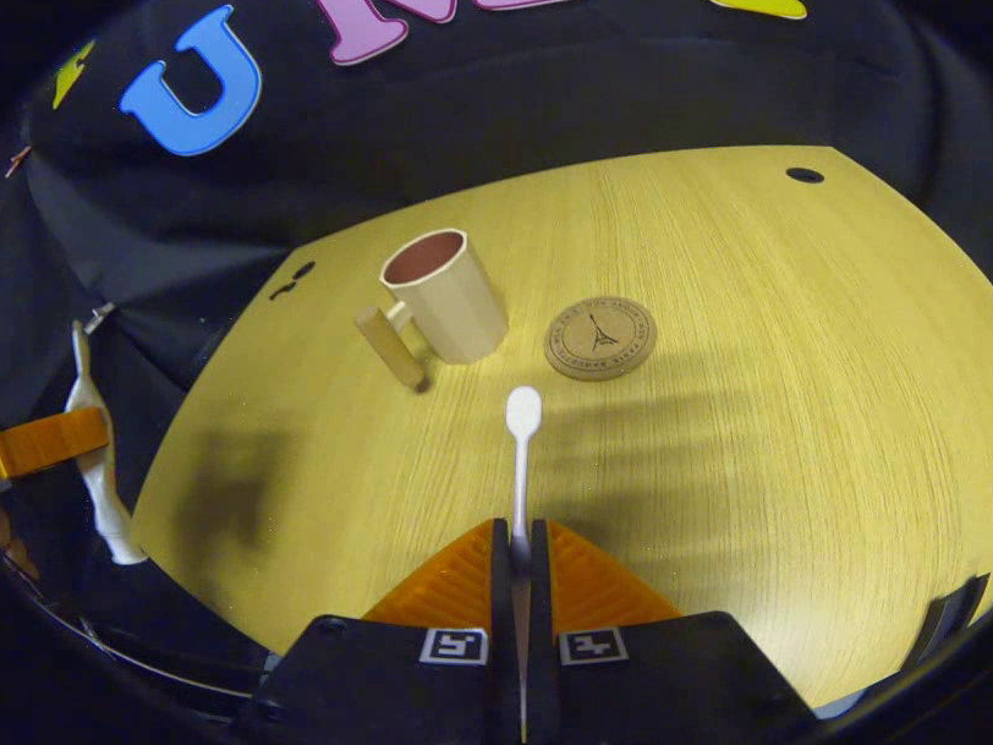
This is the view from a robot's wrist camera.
(1) For the coaster, is its width over 5 cm? Return a boolean.
Solution: True
(2) Estimate the camera's range to the yellow wooden desktop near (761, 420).
Solution: 21.0 cm
(3) between the cup and the toothbrush which is further from camera
Solution: The cup
(4) Distance of the coaster from the lens?
Solution: 30.9 cm
